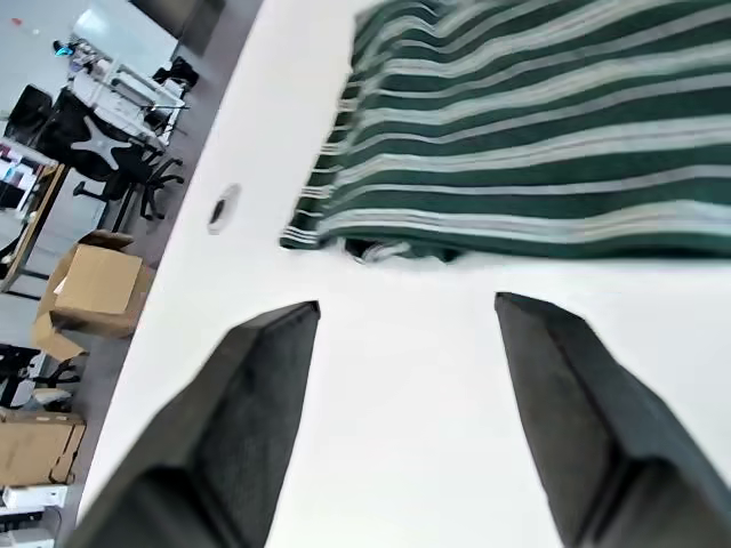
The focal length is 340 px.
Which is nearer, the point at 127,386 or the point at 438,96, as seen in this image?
the point at 438,96

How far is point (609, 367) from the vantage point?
0.06 metres

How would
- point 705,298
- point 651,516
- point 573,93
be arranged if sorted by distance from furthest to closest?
point 573,93, point 705,298, point 651,516

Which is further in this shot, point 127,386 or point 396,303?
point 127,386

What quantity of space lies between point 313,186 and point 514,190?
192 mm

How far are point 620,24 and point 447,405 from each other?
21.6cm

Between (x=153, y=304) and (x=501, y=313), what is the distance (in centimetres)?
52.8

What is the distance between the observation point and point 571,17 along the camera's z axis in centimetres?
19.7

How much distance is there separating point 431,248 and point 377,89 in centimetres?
14.9

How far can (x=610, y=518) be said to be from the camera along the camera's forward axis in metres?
0.06

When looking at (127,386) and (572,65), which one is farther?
(127,386)

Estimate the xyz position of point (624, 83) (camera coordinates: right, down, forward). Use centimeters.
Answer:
(11.8, -10.0, 16.5)

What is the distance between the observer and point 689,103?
0.476 ft

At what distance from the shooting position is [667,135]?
0.15 metres

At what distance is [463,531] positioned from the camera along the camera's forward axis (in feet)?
0.49

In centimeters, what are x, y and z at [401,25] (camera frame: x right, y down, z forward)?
(1.9, -21.9, 28.5)

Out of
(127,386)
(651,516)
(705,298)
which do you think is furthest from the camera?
(127,386)

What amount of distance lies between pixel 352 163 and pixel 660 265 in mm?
204

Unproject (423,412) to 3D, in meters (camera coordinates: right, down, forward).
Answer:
(0.024, 0.063, 0.181)

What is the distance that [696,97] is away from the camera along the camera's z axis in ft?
0.47

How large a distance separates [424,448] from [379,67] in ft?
0.94

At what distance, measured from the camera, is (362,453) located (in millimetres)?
193

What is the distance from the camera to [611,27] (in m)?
0.18
